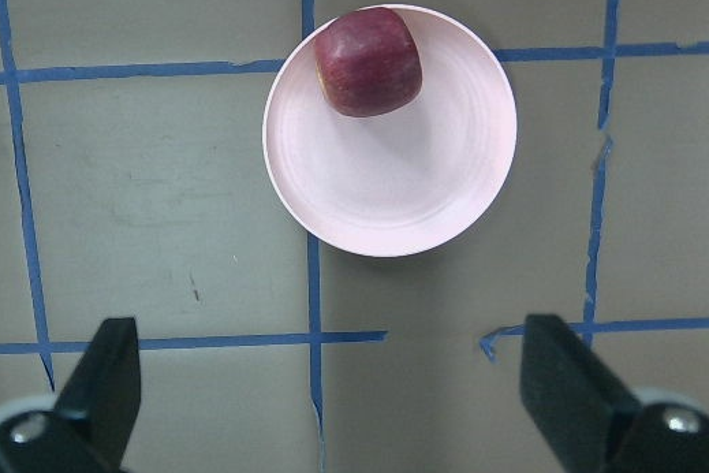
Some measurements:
* **camera depth of the bowl:** 52.8 cm
* **estimated 3D distance, the dark red apple @ (370, 75) to the bowl @ (388, 185):** 12.3 cm
* **the dark red apple depth estimate:** 43.5 cm
* **grip width for the dark red apple:** 6.8 cm
